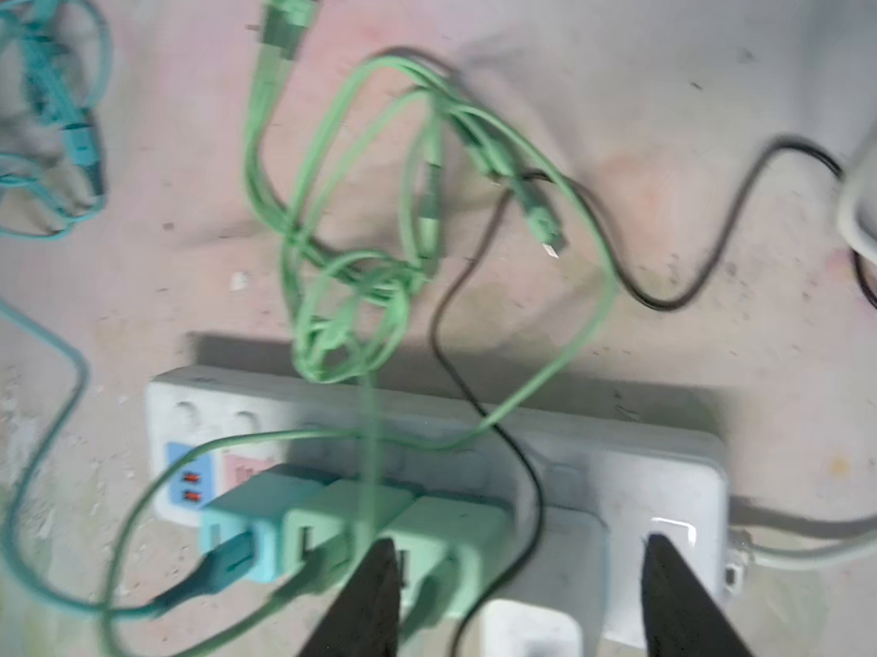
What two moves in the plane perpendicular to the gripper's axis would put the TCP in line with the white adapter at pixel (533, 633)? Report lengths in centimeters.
Shift 0.8 cm right and 8.3 cm down.
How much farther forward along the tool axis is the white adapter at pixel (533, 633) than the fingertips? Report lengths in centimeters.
3.7 cm more.
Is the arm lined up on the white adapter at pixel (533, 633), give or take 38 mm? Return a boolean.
false
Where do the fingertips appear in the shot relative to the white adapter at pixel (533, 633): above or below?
In the shot, the fingertips are above the white adapter at pixel (533, 633).
